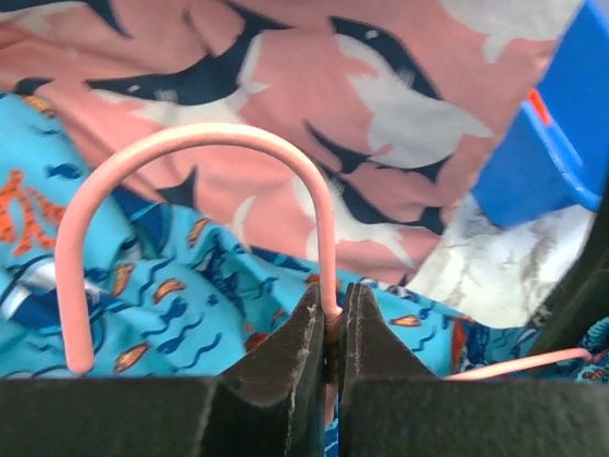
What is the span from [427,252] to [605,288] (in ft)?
0.470

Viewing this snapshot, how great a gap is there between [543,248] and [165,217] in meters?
0.448

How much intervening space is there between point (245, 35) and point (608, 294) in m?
0.241

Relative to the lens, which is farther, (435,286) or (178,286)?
(435,286)

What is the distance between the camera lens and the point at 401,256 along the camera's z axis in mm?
344

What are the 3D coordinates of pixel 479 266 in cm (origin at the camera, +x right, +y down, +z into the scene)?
(18.6, 4.0, 48.1)

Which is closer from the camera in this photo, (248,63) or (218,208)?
(248,63)

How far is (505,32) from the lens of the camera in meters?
0.175

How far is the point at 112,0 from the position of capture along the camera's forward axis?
296mm

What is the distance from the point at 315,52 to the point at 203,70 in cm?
9.8

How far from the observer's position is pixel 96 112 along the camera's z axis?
1.002 ft

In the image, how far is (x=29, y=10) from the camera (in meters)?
0.288

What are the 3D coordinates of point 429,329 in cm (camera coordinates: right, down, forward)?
(9.1, 7.3, 33.2)

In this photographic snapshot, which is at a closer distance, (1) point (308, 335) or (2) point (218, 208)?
(1) point (308, 335)

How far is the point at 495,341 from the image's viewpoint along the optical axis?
33.3 centimetres

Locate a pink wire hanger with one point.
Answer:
(191, 143)

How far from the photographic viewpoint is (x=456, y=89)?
0.203m

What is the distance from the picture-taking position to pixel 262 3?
24.4 centimetres
